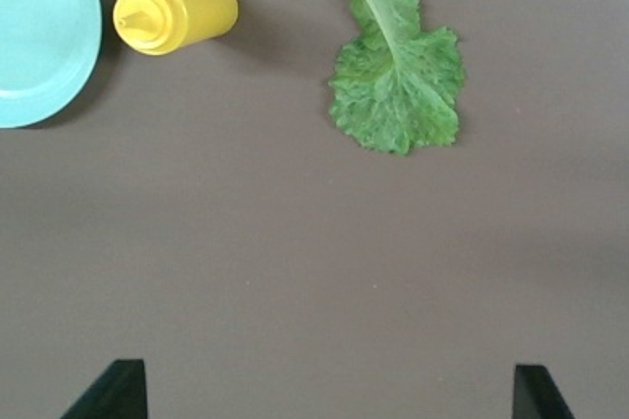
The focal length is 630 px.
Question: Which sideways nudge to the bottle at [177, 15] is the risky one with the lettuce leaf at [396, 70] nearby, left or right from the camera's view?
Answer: right

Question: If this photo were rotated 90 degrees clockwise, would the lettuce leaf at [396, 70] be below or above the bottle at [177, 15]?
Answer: below

